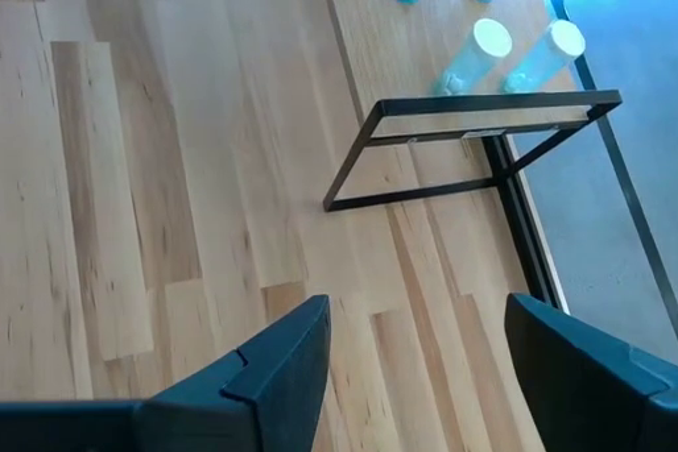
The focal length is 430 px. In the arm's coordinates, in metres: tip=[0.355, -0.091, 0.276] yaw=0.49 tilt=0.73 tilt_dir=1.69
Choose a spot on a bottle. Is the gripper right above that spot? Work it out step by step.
Bottle: at (558, 46)
Spot straight below the gripper: (293, 355)
Error right in the picture ≈ 0.129 m
Error up in the picture ≈ 0.182 m
Picture right, in the arm's axes = (cos(yaw), sin(yaw)) = (cos(0.49), sin(0.49)) = (0.882, 0.471)
Picture up, in the arm's axes = (-sin(yaw), cos(yaw)) = (-0.471, 0.882)
Move = error right × picture right + error up × picture up = 0.129 × (0.882, 0.471) + 0.182 × (-0.471, 0.882) = (0.028, 0.221) m
New position = tip + move = (0.355, -0.091) + (0.028, 0.221) = (0.383, 0.130) m
Distance to move = √(0.028² + 0.221²) = 0.223 m
Lined up (within 0.02 m)? 0.223 ≥ 0.02, so no
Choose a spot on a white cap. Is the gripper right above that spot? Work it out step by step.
White cap: at (491, 37)
Spot straight below the gripper: (293, 355)
Error right in the picture ≈ 0.077 m
Error up in the picture ≈ 0.173 m
Picture right, in the arm's axes = (cos(yaw), sin(yaw)) = (cos(0.49), sin(0.49)) = (0.882, 0.471)
Picture up, in the arm's axes = (-sin(yaw), cos(yaw)) = (-0.471, 0.882)
Move = error right × picture right + error up × picture up = 0.077 × (0.882, 0.471) + 0.173 × (-0.471, 0.882) = (-0.014, 0.189) m
New position = tip + move = (0.355, -0.091) + (-0.014, 0.189) = (0.341, 0.098) m
Distance to move = √((-0.014)² + 0.189²) = 0.190 m
Lined up (within 0.02 m)? 0.190 ≥ 0.02, so no
